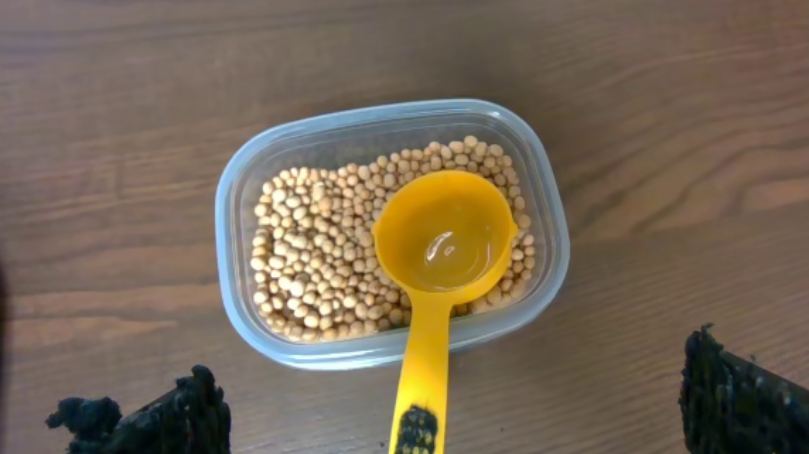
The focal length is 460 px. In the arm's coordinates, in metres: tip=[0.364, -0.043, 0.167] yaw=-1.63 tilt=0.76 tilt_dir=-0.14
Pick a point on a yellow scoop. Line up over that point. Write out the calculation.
Yellow scoop: pixel (446, 228)
Going straight down, the gripper lands at: (420, 399)
Error right in the picture ≈ 0.013 m
Error up in the picture ≈ 0.083 m
Picture right, in the arm's axes = (cos(yaw), sin(yaw)) = (cos(-1.63), sin(-1.63)) = (-0.059, -0.998)
Picture up, in the arm's axes = (-sin(yaw), cos(yaw)) = (0.998, -0.059)
Move = error right × picture right + error up × picture up = 0.013 × (-0.059, -0.998) + 0.083 × (0.998, -0.059) = (0.082, -0.018) m
New position = tip + move = (0.364, -0.043) + (0.082, -0.018) = (0.446, -0.061) m
Distance to move = √(0.082² + (-0.018)²) = 0.084 m
Already lined up (within 0.02 m)? 0.084 ≥ 0.02, so no
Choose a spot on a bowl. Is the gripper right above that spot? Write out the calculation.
Bowl: pixel (338, 139)
Going straight down, the gripper lands at: (420, 399)
Error right in the picture ≈ -0.043 m
Error up in the picture ≈ 0.124 m
Picture right, in the arm's axes = (cos(yaw), sin(yaw)) = (cos(-1.63), sin(-1.63)) = (-0.059, -0.998)
Picture up, in the arm's axes = (-sin(yaw), cos(yaw)) = (0.998, -0.059)
Move = error right × picture right + error up × picture up = -0.043 × (-0.059, -0.998) + 0.124 × (0.998, -0.059) = (0.126, 0.036) m
New position = tip + move = (0.364, -0.043) + (0.126, 0.036) = (0.490, -0.007) m
Distance to move = √(0.126² + 0.036²) = 0.131 m
Lined up (within 0.02 m)? 0.131 ≥ 0.02, so no
